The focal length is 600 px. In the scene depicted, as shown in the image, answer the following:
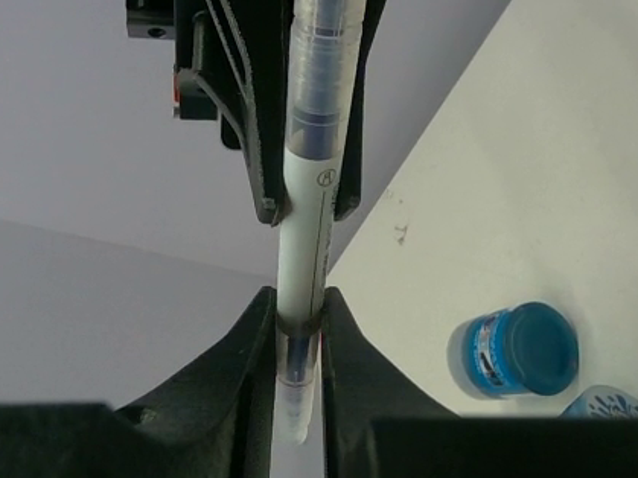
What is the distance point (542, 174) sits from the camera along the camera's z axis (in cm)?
49.7

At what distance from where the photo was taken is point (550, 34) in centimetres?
53.3

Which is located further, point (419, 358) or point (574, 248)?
point (419, 358)

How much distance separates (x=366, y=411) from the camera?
0.252 feet

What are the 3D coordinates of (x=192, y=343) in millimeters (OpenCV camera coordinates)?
(-178, 147, 844)

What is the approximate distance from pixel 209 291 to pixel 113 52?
1.264 feet

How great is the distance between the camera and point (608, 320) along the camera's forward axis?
39.8 cm

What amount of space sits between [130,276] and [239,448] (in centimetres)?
84.5

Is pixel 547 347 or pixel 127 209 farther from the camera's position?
pixel 127 209

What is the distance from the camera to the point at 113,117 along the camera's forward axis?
744 mm

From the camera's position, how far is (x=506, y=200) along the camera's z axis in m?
0.54

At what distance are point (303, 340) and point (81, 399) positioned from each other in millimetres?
687

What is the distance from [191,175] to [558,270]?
523 millimetres

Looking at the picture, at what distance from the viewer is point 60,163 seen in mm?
790

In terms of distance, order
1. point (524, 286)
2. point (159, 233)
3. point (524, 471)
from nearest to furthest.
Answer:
point (524, 471)
point (524, 286)
point (159, 233)

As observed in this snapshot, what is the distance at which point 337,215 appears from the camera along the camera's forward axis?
10.7 cm

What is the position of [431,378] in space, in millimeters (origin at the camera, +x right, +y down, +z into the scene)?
(110, 136, 580)

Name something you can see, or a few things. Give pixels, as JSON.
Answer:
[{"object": "thin clear pen", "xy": [317, 89]}]
